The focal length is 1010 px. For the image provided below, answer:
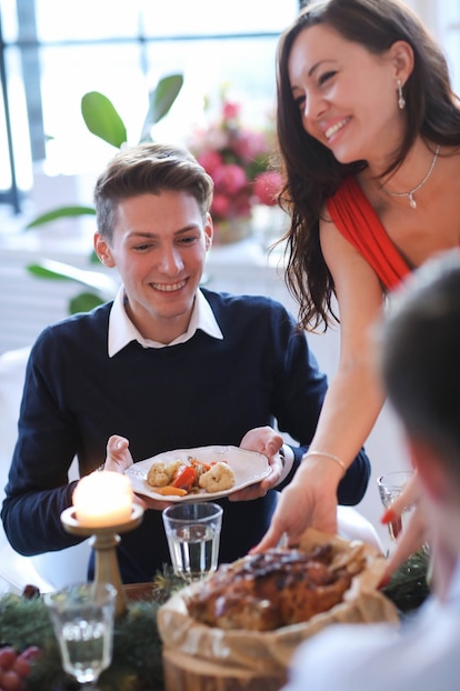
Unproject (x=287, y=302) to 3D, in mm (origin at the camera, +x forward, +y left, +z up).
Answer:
(3815, -215, 161)

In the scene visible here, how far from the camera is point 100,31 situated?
462 centimetres

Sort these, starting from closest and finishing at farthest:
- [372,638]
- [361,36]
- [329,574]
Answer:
[372,638]
[329,574]
[361,36]

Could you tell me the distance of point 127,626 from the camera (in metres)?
1.38

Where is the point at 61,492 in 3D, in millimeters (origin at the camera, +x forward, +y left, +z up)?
(2047, 340, -297)

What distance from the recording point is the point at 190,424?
2260 millimetres

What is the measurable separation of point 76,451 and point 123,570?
11.3 inches

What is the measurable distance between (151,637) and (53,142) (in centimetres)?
379

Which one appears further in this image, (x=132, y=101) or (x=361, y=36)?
(x=132, y=101)

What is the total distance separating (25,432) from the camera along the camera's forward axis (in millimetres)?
2207

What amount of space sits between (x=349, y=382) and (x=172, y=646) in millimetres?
743

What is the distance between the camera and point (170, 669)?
3.93ft

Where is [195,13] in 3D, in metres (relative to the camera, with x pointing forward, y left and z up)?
(4.45, 0.15, 1.46)

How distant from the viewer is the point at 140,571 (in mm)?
2195

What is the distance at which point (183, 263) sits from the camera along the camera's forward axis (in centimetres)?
219

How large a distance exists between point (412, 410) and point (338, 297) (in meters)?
1.22

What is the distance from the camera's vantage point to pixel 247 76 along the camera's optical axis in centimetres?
439

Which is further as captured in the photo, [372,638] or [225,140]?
[225,140]

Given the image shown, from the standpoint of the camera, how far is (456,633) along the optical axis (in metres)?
0.78

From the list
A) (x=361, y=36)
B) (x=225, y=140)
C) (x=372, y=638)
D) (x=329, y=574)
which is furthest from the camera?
(x=225, y=140)

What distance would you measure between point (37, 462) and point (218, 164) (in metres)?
2.10

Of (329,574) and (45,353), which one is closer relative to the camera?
(329,574)

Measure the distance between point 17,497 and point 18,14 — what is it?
3.22m
